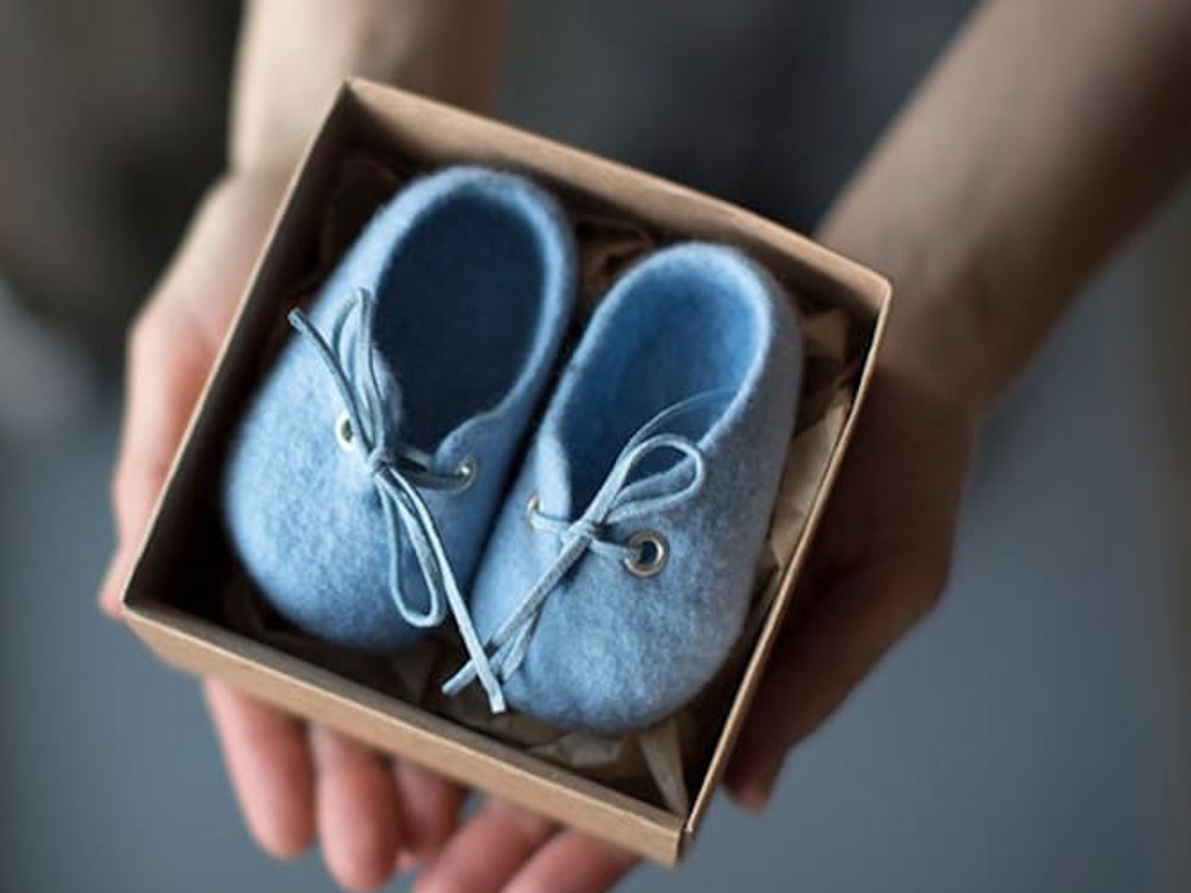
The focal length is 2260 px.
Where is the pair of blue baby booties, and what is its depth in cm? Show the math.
Pixel: (504, 488)
Endpoints: (258, 397), (772, 509)
Size in the image = √((772 - 258)² + (509 - 397)²) = 526 px
Real size ≈ 10.0 cm
Depth = focal length · real size / size in the image = 2260 · 10.0 / 526 = 43.0 cm
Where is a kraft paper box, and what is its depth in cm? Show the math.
Pixel: (402, 686)
Endpoints: (445, 772), (552, 145)
Size in the image = √((552 - 445)² + (772 - 145)²) = 636 px
Real size ≈ 12.3 cm
Depth = focal length · real size / size in the image = 2260 · 12.3 / 636 = 43.7 cm
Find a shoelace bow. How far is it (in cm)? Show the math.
Pixel: (397, 475)
Endpoints: (336, 315), (490, 701)
Size in the image = √((490 - 336)² + (701 - 315)²) = 416 px
Real size ≈ 7.8 cm
Depth = focal length · real size / size in the image = 2260 · 7.8 / 416 = 42.4 cm
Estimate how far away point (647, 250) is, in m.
0.454
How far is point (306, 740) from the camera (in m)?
0.482
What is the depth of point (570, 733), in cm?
43.3
